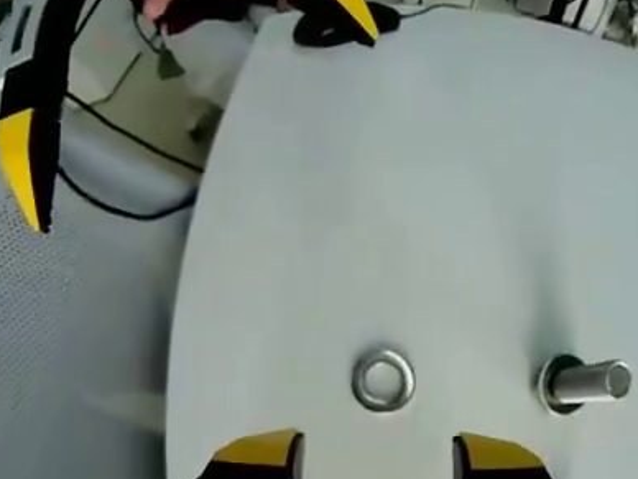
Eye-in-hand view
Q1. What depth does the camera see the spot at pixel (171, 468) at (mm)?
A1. Somewhere near 174 mm.

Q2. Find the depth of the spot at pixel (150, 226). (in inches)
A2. It's roughly 9.3 in from the lens.

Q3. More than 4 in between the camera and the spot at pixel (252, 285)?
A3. yes

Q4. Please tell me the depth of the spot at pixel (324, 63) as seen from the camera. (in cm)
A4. About 30.2 cm from the camera.

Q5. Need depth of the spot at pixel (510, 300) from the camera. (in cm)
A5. I'd say 18.3 cm.

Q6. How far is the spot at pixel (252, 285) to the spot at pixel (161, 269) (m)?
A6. I'd say 0.078 m.

